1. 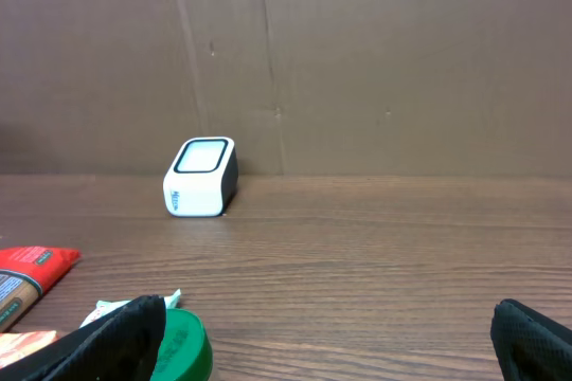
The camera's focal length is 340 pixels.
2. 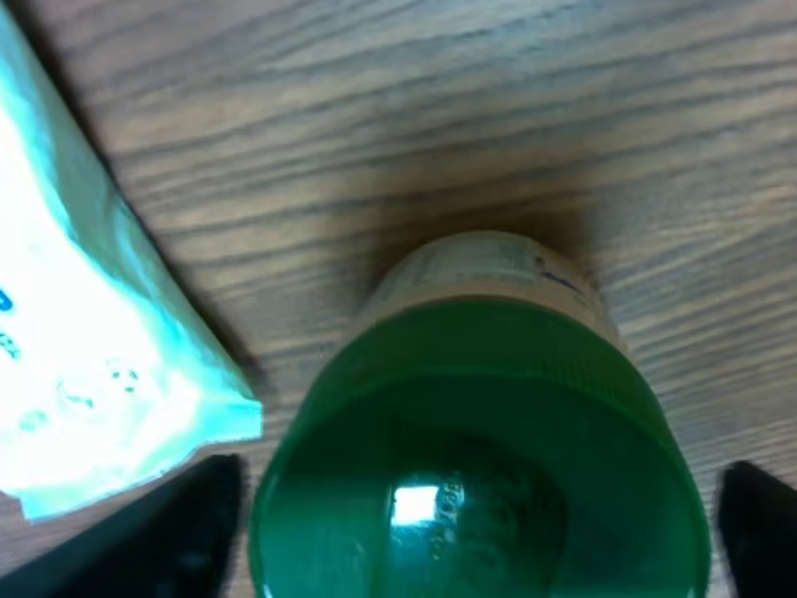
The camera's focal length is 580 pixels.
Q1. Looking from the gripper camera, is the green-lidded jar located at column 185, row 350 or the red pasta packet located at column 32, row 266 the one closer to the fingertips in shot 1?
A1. The green-lidded jar

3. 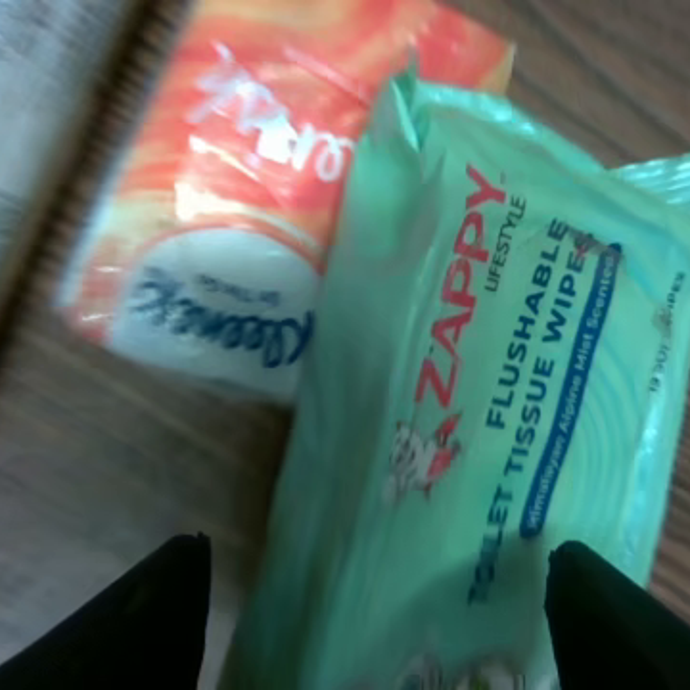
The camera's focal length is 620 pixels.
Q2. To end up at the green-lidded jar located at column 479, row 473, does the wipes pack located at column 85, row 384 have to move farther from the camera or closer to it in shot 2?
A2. Closer

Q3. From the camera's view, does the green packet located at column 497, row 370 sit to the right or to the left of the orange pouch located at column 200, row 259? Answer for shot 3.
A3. Right

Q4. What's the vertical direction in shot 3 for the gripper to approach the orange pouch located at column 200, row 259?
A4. Up

